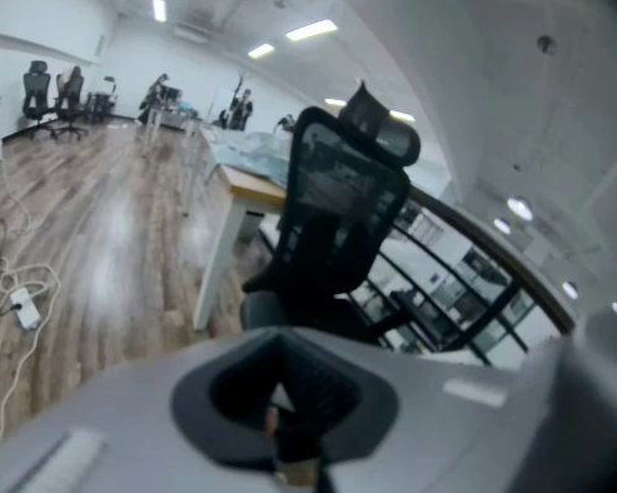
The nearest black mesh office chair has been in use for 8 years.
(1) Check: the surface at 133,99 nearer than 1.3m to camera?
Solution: no
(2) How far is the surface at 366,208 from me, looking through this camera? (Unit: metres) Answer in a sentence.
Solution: The surface at 366,208 has a depth from the camera of 0.61m.
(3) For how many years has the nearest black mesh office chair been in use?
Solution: 8 years.
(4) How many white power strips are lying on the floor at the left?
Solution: There is one white power strip on the floor at the left.
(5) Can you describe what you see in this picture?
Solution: You see a tilted, wide-angle view of an office with a wood-look floor, black mesh chairs, long tables, a railing and bright ceiling lights, with a grey surface and a dark gripper part close to the camera.
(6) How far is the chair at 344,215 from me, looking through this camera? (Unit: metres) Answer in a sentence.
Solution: In this image, the depth of the chair at 344,215 is roughly 0.57m.
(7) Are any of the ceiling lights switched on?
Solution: Yes, several are lit.
